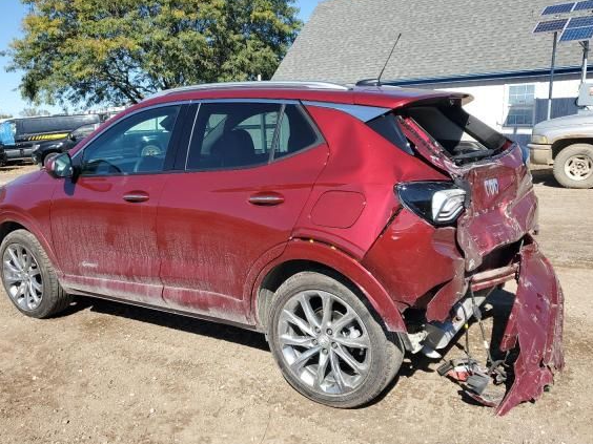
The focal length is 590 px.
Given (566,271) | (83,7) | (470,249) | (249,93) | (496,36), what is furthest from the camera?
(83,7)

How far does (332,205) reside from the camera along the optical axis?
124 inches

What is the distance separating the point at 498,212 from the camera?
343 centimetres

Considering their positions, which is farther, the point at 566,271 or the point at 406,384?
the point at 566,271

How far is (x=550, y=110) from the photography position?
51.3 feet

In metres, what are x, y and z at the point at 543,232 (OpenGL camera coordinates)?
(3.18, -0.14, -7.66)

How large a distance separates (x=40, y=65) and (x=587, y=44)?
24.0 meters

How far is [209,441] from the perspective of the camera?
3.11 m

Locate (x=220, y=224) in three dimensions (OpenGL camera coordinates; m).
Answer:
(-0.46, -0.01, -3.56)

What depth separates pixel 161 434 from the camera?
3.19 metres

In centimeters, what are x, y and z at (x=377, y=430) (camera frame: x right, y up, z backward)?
(44, -112, -315)

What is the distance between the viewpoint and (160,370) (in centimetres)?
393

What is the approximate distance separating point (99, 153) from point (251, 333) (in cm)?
178

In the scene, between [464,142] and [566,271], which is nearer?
[464,142]

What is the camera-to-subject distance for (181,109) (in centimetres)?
398

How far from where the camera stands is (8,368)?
4.02 meters

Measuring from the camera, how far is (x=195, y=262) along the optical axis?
12.3 ft

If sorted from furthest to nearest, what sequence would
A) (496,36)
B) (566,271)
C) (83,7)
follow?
1. (83,7)
2. (496,36)
3. (566,271)

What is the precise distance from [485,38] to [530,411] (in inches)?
701

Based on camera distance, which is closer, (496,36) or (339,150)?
(339,150)

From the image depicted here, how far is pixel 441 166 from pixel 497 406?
4.47 ft

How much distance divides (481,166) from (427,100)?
19.4 inches

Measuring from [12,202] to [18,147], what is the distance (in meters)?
19.3
